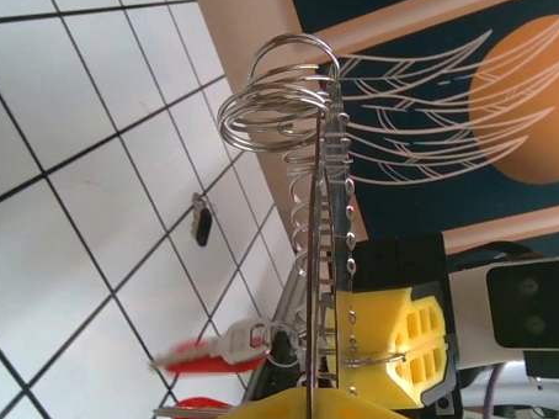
Operator: What's the depth to pixel (85, 56), in cm? Round it. Tell me briefly.
Robot: 42 cm, roughly.
Operator: Please report the distance between the lens and pixel (176, 272). Give it in cm. Round it. Tell me briefly.
Robot: I'd say 46 cm.
Operator: Given 100 cm, is pixel (185, 125) nearer the camera than that? Reply YES or NO.
Robot: YES
